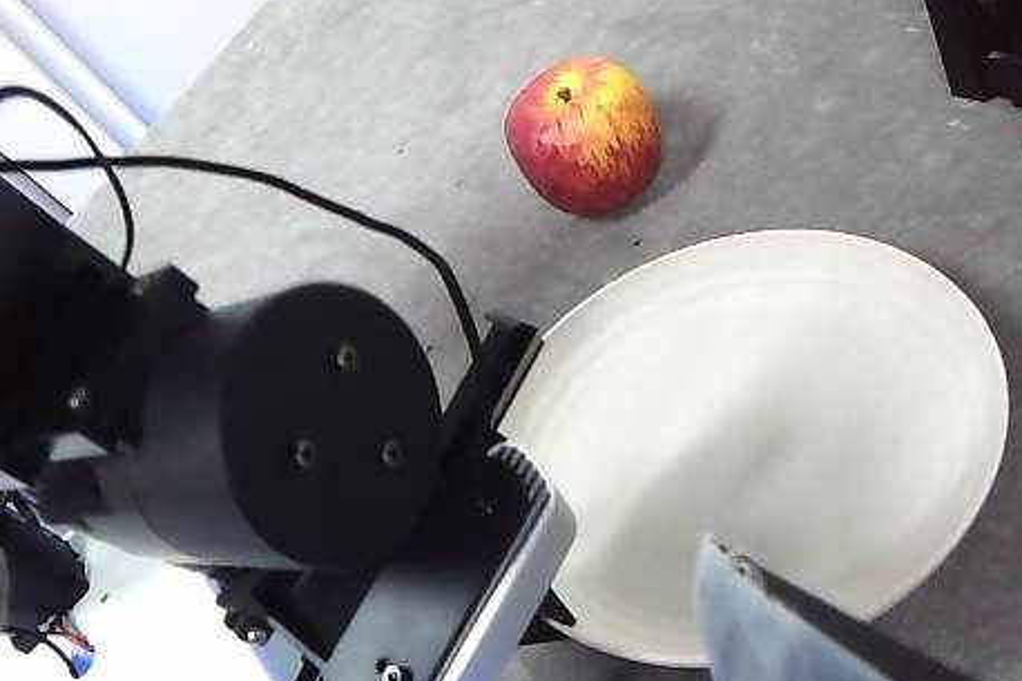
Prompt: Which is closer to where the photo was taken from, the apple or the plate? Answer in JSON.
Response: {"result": "plate"}

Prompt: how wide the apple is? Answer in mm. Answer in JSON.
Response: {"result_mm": 68}

